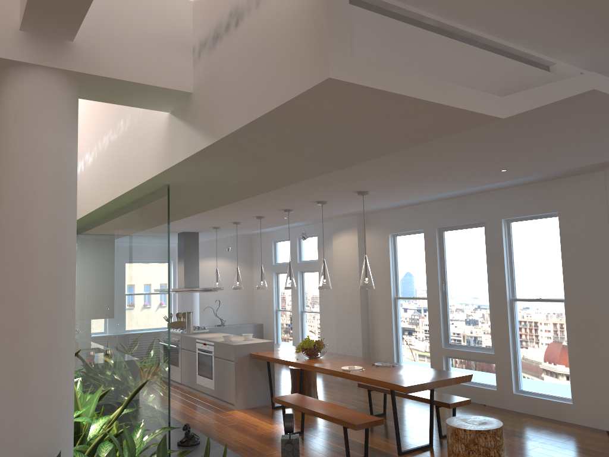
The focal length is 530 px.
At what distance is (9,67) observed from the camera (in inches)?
88.0

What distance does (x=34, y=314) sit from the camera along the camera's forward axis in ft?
7.04

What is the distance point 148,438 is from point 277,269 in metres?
8.17

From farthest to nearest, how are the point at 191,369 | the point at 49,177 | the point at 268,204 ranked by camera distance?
the point at 191,369
the point at 268,204
the point at 49,177

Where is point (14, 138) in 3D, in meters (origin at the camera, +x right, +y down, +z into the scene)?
(-1.21, -0.38, 2.20)

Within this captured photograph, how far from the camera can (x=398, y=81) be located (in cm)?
182

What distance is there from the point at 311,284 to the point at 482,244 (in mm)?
4087

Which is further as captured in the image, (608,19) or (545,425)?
(545,425)

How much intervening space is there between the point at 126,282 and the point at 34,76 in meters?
2.08

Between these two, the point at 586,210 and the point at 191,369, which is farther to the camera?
the point at 191,369

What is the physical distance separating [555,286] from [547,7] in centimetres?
469

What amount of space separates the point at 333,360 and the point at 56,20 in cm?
487

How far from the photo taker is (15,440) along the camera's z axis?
208cm

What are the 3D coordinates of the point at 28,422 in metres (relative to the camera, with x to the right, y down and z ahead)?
(-1.10, 0.77, 2.10)

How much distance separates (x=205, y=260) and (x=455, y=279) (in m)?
5.90

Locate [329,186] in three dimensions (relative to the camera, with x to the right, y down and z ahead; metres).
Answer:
(0.24, -0.40, 5.04)

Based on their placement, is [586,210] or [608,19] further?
[586,210]

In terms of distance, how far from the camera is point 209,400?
7447mm

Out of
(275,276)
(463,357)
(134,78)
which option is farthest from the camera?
(275,276)

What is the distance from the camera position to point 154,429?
3.37 meters

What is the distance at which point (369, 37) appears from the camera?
1.95 m

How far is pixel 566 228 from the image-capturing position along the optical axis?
591 centimetres

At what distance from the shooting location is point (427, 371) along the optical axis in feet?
17.2
